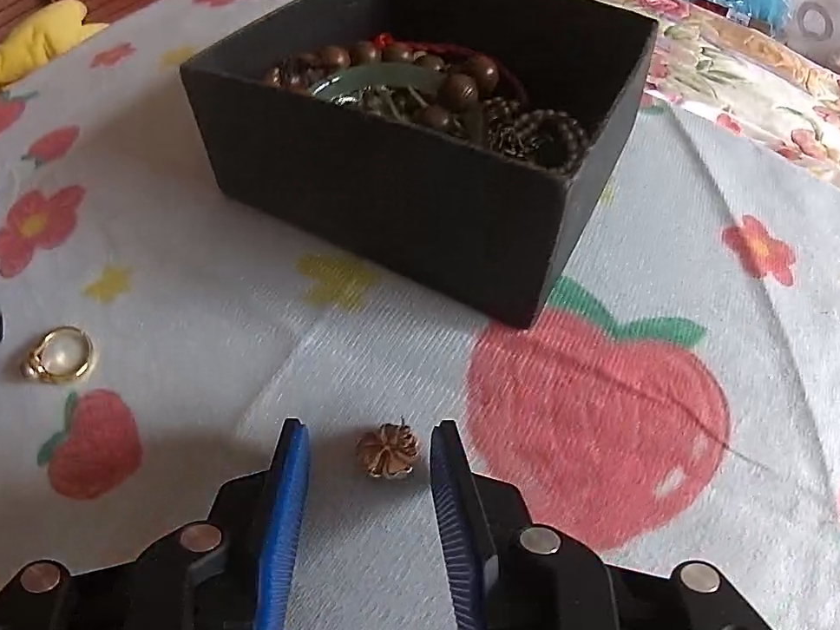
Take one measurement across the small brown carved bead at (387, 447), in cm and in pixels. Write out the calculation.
True span ≈ 1.4 cm
Opposite edges: (384, 423), (391, 479)
Span in the image = √((391 - 384)² + (479 - 423)²) = 56 px
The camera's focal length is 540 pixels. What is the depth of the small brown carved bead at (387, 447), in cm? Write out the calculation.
Depth = focal length · true span / span in the image = 540 · 1.4 / 56 = 13.5 cm
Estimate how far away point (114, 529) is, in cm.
12.2
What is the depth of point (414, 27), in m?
0.23
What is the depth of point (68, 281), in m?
0.18
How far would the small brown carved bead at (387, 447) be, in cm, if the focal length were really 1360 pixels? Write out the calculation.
Depth = focal length · true span / span in the image = 1360 · 1.4 / 56 = 34.0 cm
